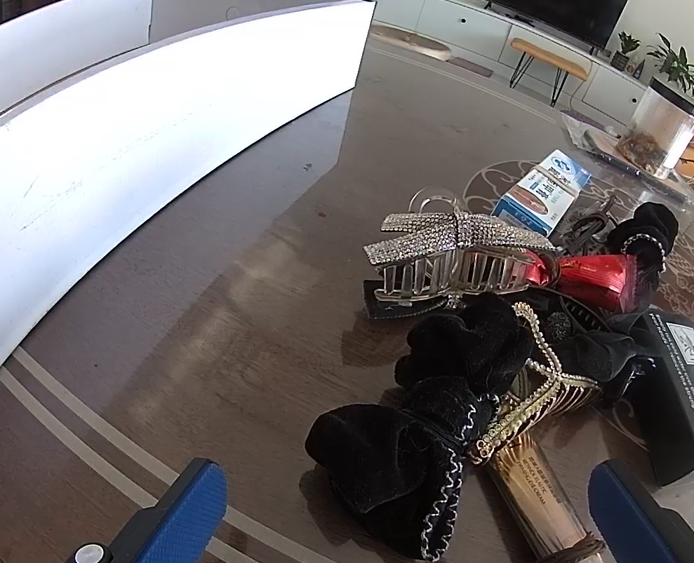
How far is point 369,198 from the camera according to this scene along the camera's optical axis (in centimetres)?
28.7

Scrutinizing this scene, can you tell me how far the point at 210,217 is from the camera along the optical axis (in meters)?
0.247

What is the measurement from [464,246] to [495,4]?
3.017m

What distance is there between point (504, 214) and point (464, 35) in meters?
2.786

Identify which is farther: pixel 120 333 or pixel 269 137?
pixel 269 137

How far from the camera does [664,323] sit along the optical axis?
20.1 centimetres

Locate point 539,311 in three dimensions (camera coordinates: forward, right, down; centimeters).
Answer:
(20.4, 9.7, 1.4)

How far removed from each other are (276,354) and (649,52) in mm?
3060

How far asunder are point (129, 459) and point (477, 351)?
14.0cm

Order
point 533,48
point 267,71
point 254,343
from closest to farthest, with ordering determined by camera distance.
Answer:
point 254,343, point 267,71, point 533,48

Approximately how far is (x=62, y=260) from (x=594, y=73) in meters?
2.924

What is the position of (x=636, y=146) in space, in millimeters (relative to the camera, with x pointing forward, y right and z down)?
(457, 370, -194)

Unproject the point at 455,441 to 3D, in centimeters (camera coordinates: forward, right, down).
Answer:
(13.4, 3.6, 5.3)

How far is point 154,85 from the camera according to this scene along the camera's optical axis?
0.186 m

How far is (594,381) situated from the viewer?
173 millimetres

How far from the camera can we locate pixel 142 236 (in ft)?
0.752

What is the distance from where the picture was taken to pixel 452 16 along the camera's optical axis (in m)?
2.427

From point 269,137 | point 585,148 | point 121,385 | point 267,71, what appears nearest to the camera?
point 121,385

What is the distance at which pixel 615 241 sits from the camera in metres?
0.264

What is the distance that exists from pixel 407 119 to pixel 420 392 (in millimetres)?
318

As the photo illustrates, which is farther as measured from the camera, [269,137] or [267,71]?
[269,137]

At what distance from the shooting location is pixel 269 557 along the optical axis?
5.03 inches

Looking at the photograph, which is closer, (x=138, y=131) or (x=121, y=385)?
(x=121, y=385)
